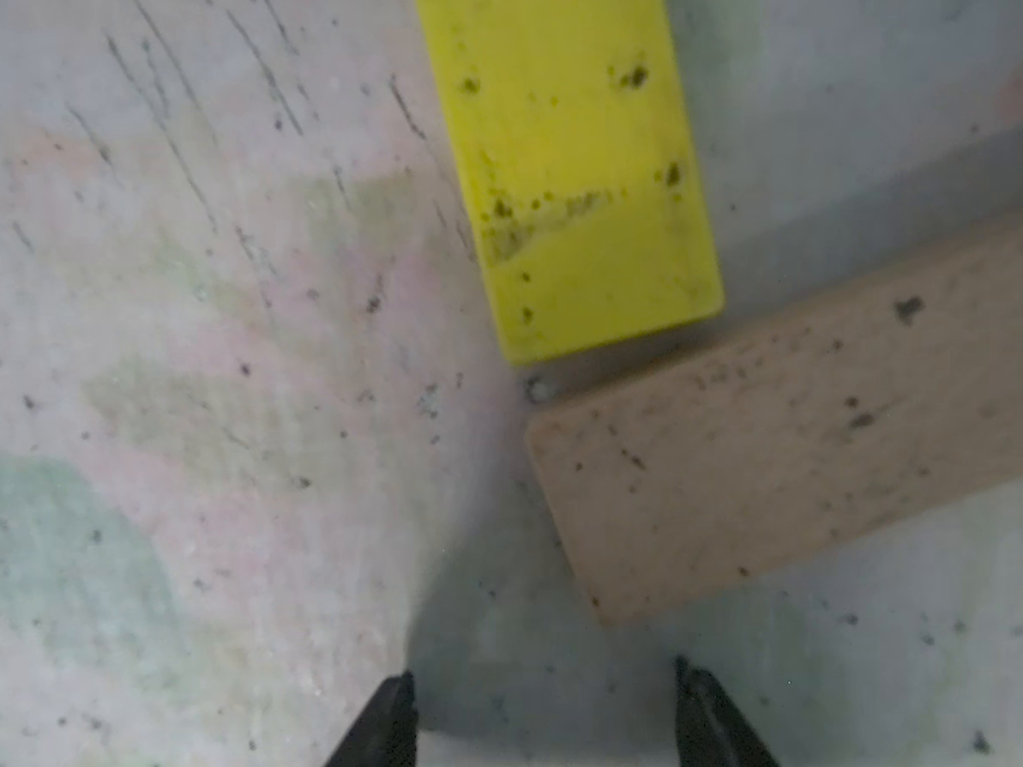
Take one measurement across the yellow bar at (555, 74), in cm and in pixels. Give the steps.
Physical size ≈ 2.9 cm
Edge pixels: (442, 102), (671, 47)
Apparent size = √((671 - 442)² + (102 - 47)²) = 236 px
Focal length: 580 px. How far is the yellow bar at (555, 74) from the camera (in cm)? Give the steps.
Depth = focal length · physical size / apparent size = 580 · 2.9 / 236 = 7.1 cm
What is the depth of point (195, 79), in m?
0.089
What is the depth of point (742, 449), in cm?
7.8
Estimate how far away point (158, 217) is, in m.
0.092
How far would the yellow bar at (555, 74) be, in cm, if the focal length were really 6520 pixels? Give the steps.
Depth = focal length · physical size / apparent size = 6520 · 2.9 / 236 = 80.1 cm
